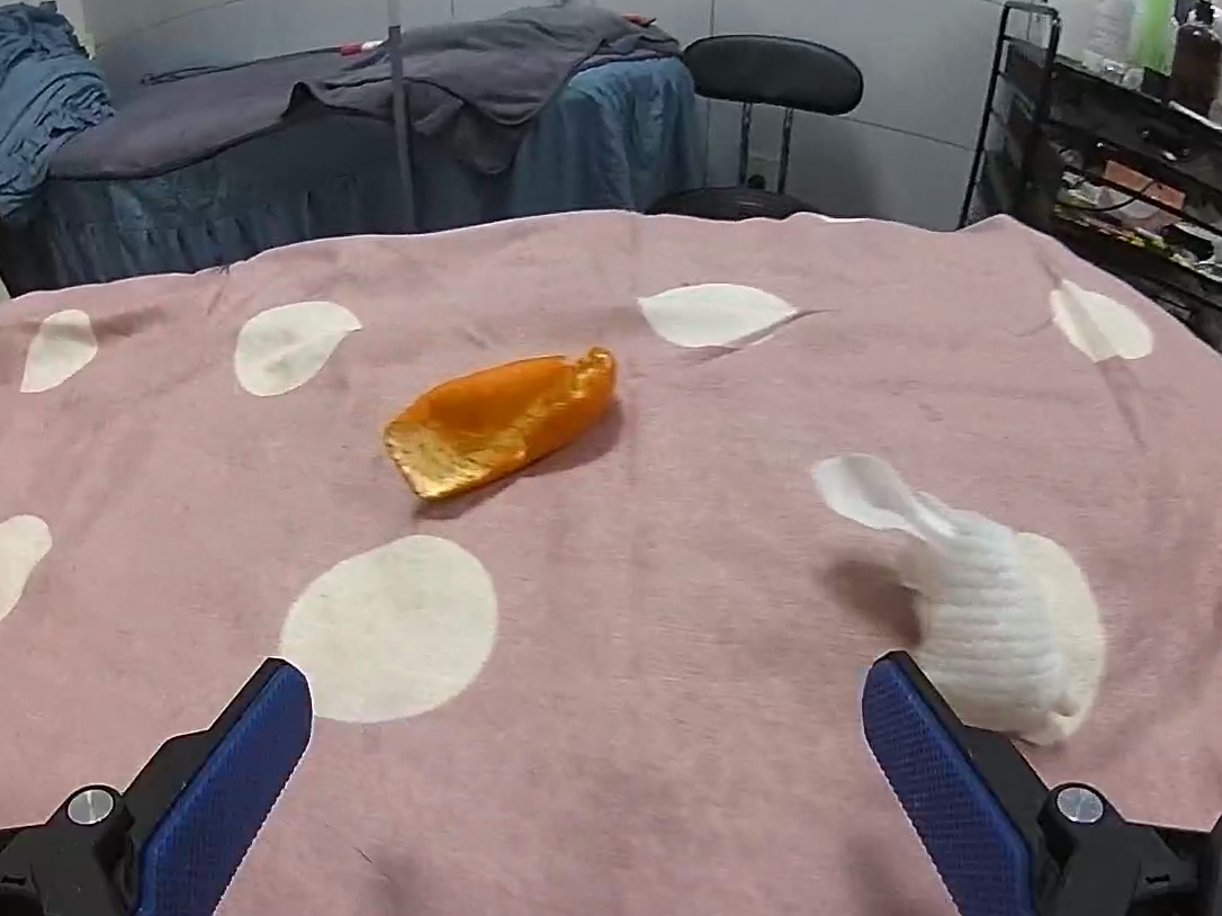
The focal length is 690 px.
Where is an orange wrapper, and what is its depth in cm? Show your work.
Pixel: (502, 432)
Opposite edges: (396, 467), (617, 363)
Span in pixels = sqrt((617 - 396)^2 + (467 - 363)^2) = 244 px
True span ≈ 8.3 cm
Depth = focal length * true span / span in pixels = 690 * 8.3 / 244 = 23.5 cm
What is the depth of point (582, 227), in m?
0.37
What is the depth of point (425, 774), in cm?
15.7
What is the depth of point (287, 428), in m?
0.27
